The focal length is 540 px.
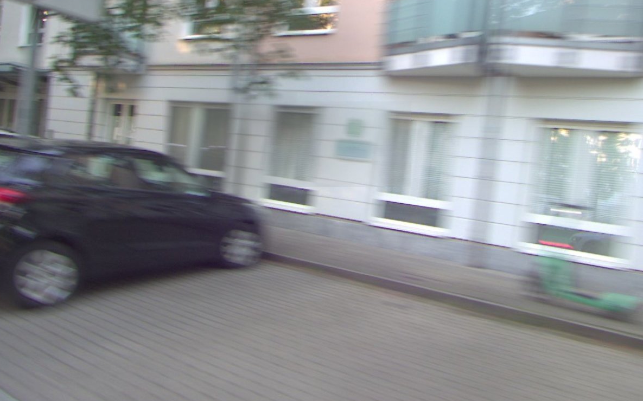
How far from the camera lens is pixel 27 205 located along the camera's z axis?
4.79m

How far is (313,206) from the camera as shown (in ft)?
34.2

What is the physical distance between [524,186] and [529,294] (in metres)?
2.34

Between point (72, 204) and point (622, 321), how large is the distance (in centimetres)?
565

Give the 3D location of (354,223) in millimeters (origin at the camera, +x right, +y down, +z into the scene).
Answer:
(634, 404, 9851)

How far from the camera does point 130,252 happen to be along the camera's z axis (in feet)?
18.5

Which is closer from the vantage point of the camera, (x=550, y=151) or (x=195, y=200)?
(x=195, y=200)

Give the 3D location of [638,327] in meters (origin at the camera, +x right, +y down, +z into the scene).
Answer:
(3.37, 1.30, 5.39)

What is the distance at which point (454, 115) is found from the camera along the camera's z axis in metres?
8.74

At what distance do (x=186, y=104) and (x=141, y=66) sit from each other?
1714mm

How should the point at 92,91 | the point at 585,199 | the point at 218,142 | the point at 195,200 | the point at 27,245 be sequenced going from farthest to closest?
the point at 92,91
the point at 218,142
the point at 585,199
the point at 195,200
the point at 27,245

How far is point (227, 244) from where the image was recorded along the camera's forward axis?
22.5ft

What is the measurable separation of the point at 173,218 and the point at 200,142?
700cm

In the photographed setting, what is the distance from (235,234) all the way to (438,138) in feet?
13.3

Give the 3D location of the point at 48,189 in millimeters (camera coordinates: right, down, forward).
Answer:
(-2417, -95, 5060)

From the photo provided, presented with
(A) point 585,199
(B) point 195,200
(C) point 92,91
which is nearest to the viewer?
(B) point 195,200

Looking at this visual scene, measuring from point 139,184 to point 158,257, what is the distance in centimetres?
78

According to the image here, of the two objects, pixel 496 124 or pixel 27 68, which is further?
pixel 27 68

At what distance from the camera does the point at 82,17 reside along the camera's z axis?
7.14 metres

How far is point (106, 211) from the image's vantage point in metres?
5.42

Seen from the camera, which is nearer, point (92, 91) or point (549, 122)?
point (549, 122)

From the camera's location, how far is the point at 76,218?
5.19 metres

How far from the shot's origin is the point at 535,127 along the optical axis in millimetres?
7898
